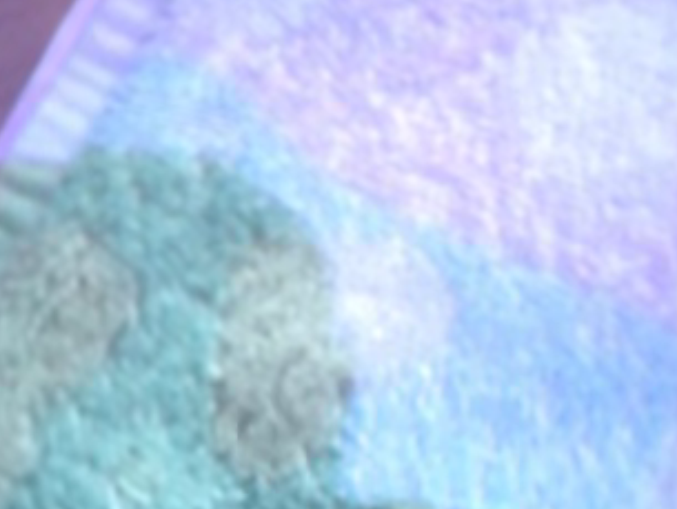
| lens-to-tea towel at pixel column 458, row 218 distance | 6 inches |
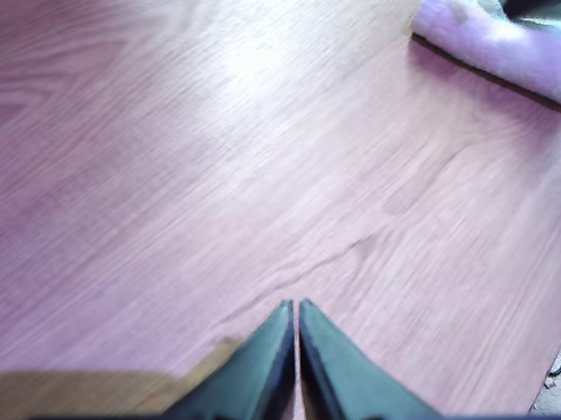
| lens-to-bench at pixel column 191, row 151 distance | 10 inches |
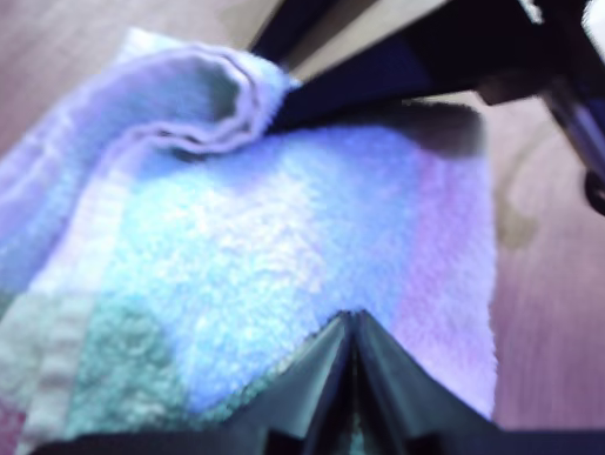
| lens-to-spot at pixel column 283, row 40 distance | 6 inches |
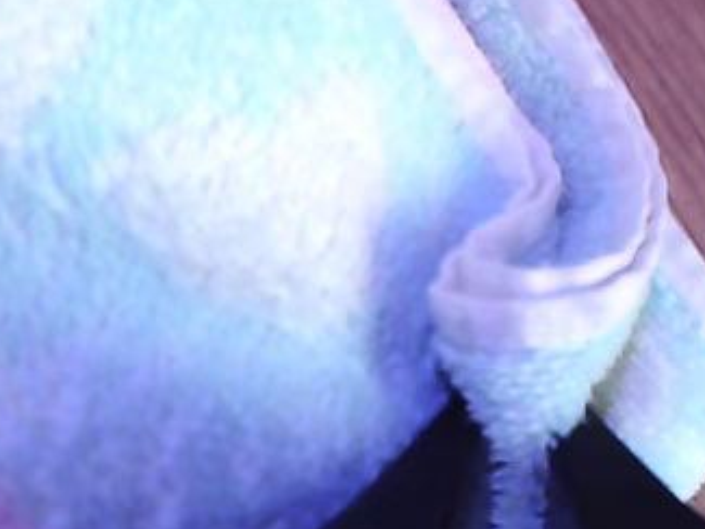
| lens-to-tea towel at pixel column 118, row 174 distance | 5 inches |
